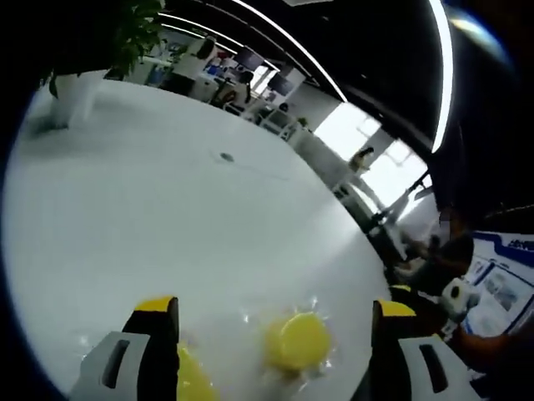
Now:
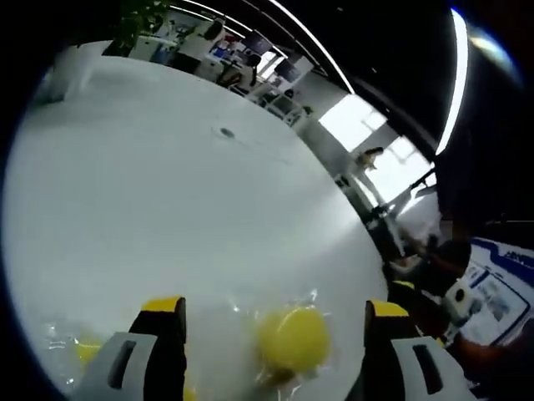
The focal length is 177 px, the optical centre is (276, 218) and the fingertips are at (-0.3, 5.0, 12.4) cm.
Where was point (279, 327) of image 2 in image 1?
[282, 332]
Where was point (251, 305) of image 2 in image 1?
[256, 312]
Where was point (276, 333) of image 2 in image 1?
[280, 337]
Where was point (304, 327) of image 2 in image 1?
[305, 330]
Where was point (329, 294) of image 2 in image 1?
[330, 300]
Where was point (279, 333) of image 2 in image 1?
[283, 337]
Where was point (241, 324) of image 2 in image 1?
[247, 330]
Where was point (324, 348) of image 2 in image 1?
[326, 350]
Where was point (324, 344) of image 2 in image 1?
[326, 346]
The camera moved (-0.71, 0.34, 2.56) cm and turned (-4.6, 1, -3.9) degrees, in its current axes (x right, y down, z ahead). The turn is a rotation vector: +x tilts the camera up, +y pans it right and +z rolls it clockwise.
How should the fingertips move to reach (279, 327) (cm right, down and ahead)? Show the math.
Same point in image 1: (282, 332)
Lens distortion: too large to triangulate
Depth ≈ 13.9 cm
Right of the camera ≈ 0.3 cm
Down from the camera ≈ 10.0 cm
From the fingertips = (right, down, depth) - fingertips = (0.3, 10.0, 13.9) - (-0.3, 5.0, 12.4) = (0.6, 5.0, 1.5) cm
Would the fingertips close on that exact spot? no
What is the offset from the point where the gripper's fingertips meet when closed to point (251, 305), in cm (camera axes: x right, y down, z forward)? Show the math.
Same point in image 1: (256, 312)
Lens distortion: too large to triangulate
Depth ≈ 18.0 cm
Right of the camera ≈ -2.7 cm
Down from the camera ≈ 9.7 cm
From the fingertips = (right, down, depth) - fingertips = (-2.7, 9.7, 18.0) - (-0.3, 5.0, 12.4) = (-2.4, 4.7, 5.6) cm
Would the fingertips close on that exact spot? no
